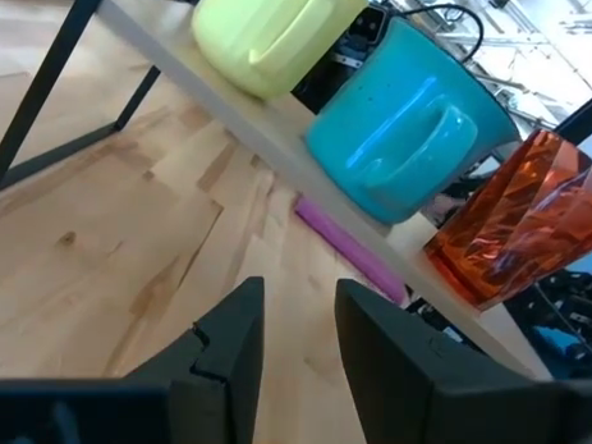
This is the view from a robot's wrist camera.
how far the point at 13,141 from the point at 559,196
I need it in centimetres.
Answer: 36.4 cm
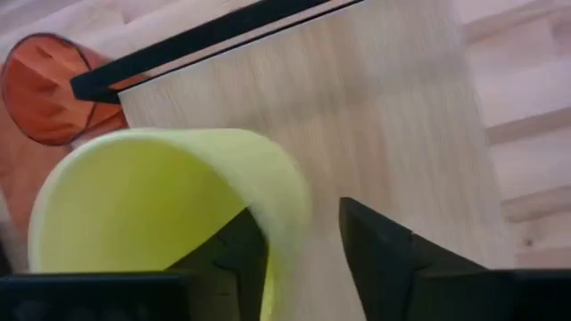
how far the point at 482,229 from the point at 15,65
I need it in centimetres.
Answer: 35.4 cm
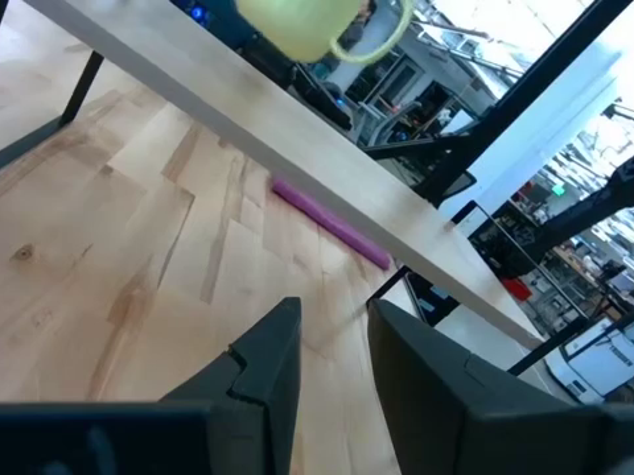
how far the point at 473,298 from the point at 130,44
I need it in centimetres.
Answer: 33.9 cm
